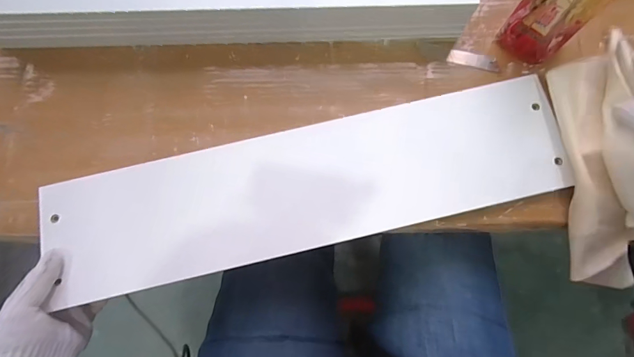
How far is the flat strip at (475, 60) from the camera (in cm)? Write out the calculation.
Edges: (447, 55), (497, 66)
Real size ≈ 6.1 cm
Apparent size = √((497 − 447)² + (66 − 55)²) = 51 px
Focal length ≈ 360 px
Depth = focal length × real size ÷ apparent size = 360 × 6.1 ÷ 51 = 43.1 cm
